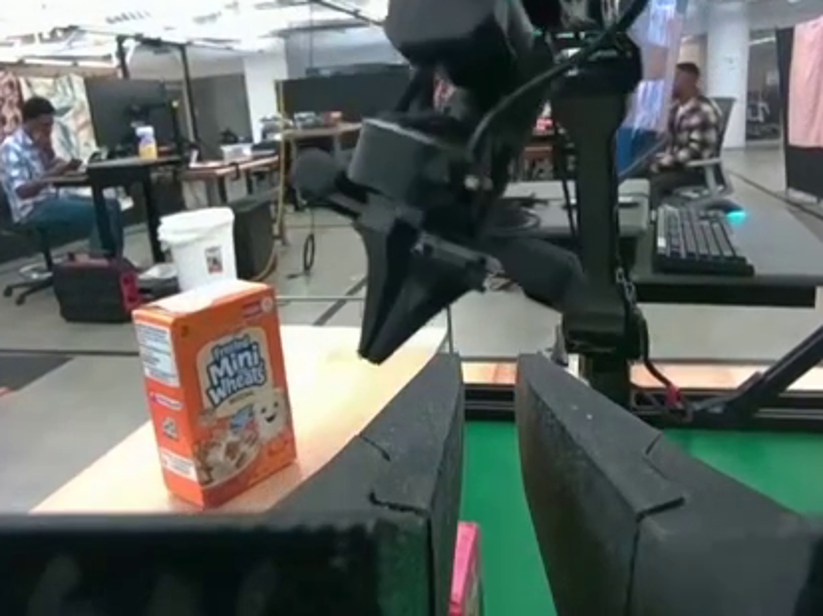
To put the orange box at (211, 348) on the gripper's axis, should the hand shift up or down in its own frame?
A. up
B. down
B
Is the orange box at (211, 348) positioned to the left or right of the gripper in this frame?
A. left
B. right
A
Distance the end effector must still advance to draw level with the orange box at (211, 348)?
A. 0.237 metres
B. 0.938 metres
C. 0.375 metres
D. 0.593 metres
A
